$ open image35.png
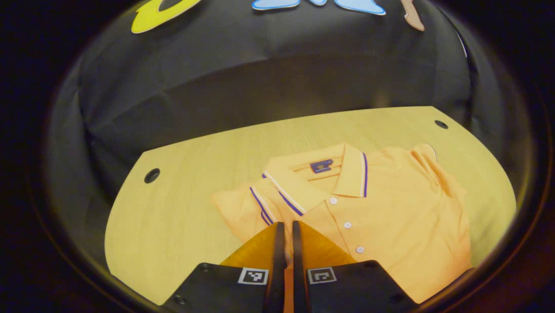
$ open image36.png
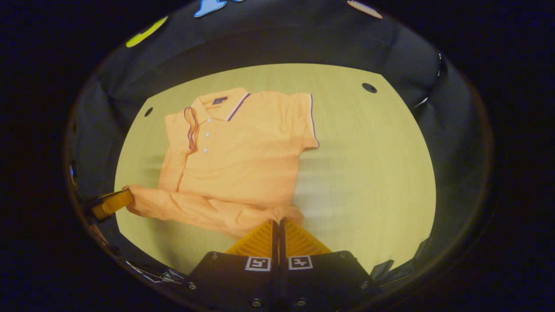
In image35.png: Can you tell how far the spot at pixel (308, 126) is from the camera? about 434 millimetres
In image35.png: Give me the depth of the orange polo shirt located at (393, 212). about 183 millimetres
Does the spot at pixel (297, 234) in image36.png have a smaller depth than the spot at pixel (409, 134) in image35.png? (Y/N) Y
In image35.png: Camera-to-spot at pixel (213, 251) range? about 189 millimetres
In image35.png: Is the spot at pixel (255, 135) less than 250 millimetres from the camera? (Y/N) N
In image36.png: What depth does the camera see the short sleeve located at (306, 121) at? about 299 millimetres
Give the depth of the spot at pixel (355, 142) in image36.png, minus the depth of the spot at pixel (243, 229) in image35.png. 68 millimetres
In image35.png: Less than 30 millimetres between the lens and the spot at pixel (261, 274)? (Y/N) N
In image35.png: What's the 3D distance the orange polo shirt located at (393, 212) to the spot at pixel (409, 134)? about 314 millimetres
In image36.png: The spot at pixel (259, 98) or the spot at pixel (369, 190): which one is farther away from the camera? the spot at pixel (259, 98)
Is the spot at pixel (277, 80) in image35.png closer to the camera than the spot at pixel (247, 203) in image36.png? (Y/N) N
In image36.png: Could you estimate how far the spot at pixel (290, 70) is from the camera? about 414 millimetres
